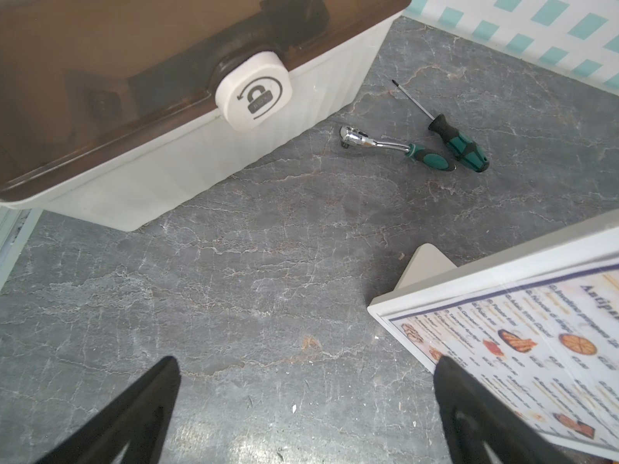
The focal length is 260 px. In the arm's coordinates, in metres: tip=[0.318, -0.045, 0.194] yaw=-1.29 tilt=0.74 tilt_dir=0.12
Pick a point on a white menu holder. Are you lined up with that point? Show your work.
White menu holder: pixel (552, 316)
Where the gripper would land, going straight down: (278, 323)
Error right in the image ≈ 0.141 m
Error up in the image ≈ 0.015 m
Image right, in the arm's axes = (cos(yaw), sin(yaw)) = (cos(-1.29), sin(-1.29)) = (0.277, -0.961)
Image up, in the arm's axes = (-sin(yaw), cos(yaw)) = (0.961, 0.277)
Move = error right · image right + error up · image up = 0.141 · (0.277, -0.961) + 0.015 · (0.961, 0.277) = (0.053, -0.131) m
Goal = tip + move = (0.318, -0.045) + (0.053, -0.131) = (0.371, -0.176) m
Distance to move = √(0.053² + (-0.131)²) = 0.141 m
Lined up (within 0.02 m)? 0.141 ≥ 0.02, so no
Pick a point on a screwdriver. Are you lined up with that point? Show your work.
Screwdriver: pixel (469, 153)
Where the gripper would land, going straight down: (278, 323)
Error right in the image ≈ 0.232 m
Error up in the image ≈ 0.187 m
Image right, in the arm's axes = (cos(yaw), sin(yaw)) = (cos(-1.29), sin(-1.29)) = (0.277, -0.961)
Image up, in the arm's axes = (-sin(yaw), cos(yaw)) = (0.961, 0.277)
Move = error right · image right + error up · image up = 0.232 · (0.277, -0.961) + 0.187 · (0.961, 0.277) = (0.244, -0.171) m
Goal = tip + move = (0.318, -0.045) + (0.244, -0.171) = (0.562, -0.216) m
Distance to move = √(0.244² + (-0.171)²) = 0.298 m
Lined up (within 0.02 m)? 0.298 ≥ 0.02, so no
